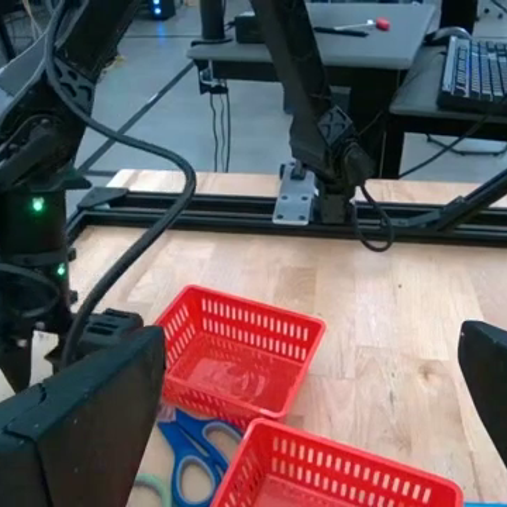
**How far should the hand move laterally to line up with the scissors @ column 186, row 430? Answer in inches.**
Left 3.2 in

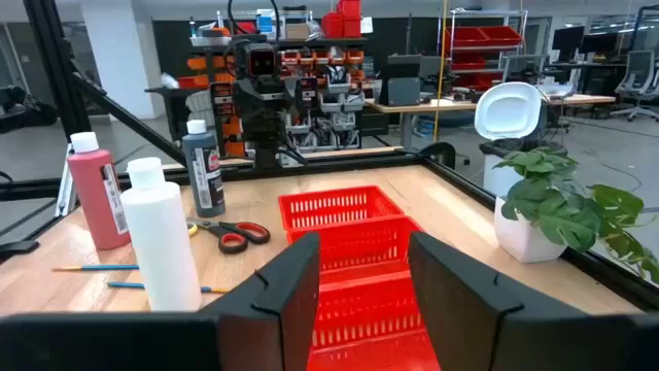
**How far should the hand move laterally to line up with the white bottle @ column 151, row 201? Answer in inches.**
Left 6.6 in

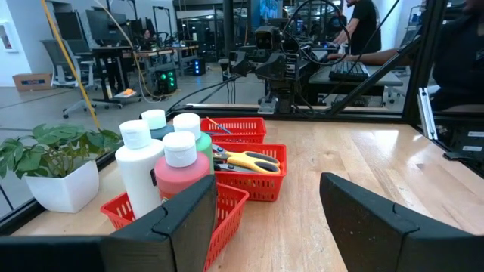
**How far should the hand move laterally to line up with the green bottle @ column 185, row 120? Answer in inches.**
Left 2.8 in

